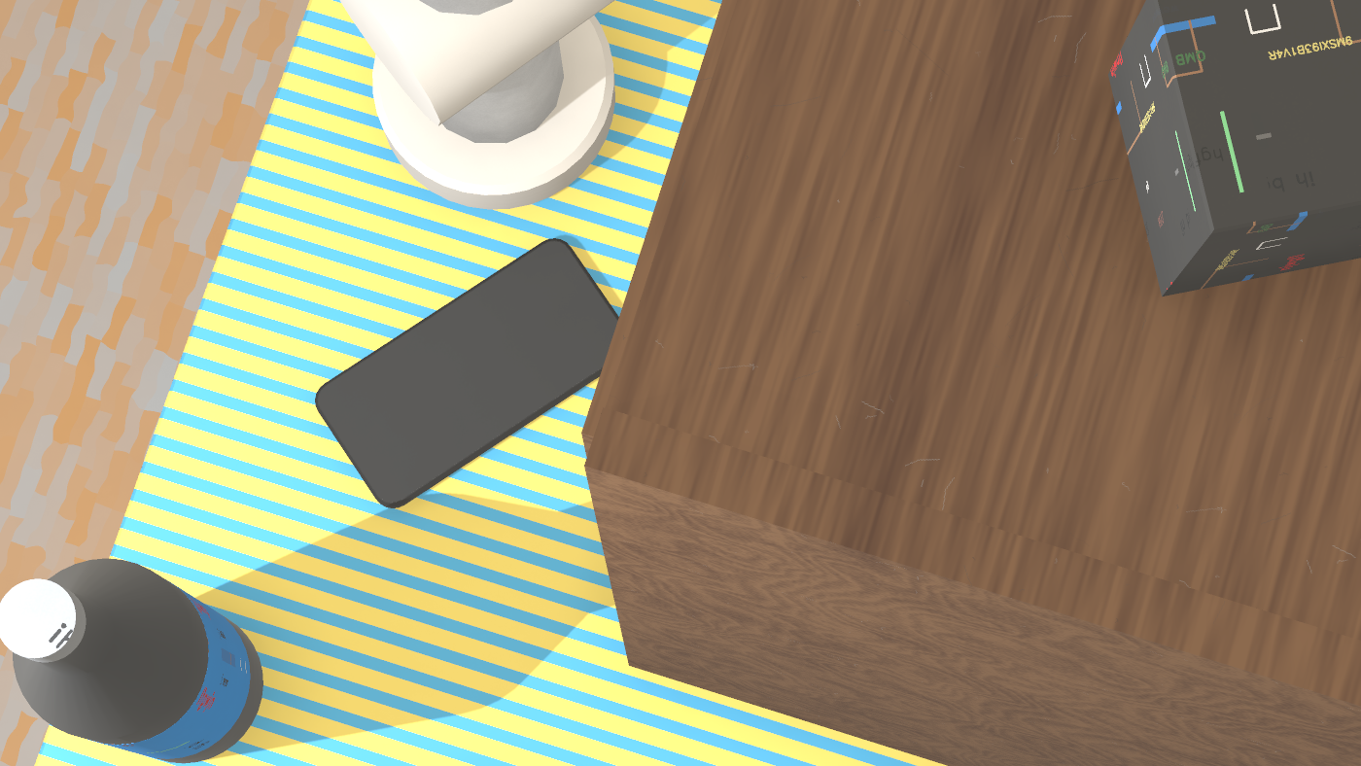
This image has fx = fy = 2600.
Prompt: What's the straight distance from the spot at pixel (1089,598) over to the bottle @ (131,661) in millimetres? Tell me briefly.
Response: Around 495 mm.

Prompt: Could you figure out which of the phone @ (471,373) and the bottle @ (131,661) is farther away? Tell me briefly.
Response: The farther one is the phone.

Prompt: Need the farther of the spot at pixel (592,69) and the spot at pixel (1089,598) from the camera. Tell me briefly.
Response: Farther: the spot at pixel (592,69)

Prompt: What's the z-distance of the spot at pixel (584,690) from the camera in millimetres? Tell me briefly.
Response: Estimated at 1273 mm.

Prompt: The spot at pixel (693,445) nearer to the lens than the spot at pixel (392,487)? Write 1 for yes and 0 for no.
Response: 1

Prompt: If you stretched a string from the spot at pixel (920,602) straight to the phone @ (471,373), how long would it be in millimetres? Tell me briefly.
Response: ~576 mm

Prompt: Depth of the spot at pixel (865,347) from the viewer in millimetres? Tell me briefly.
Response: Somewhere near 704 mm.

Prompt: Checking: how far is the spot at pixel (920,602) from my camera right now in millimetres? Tell me briefly.
Response: Maybe 750 mm.

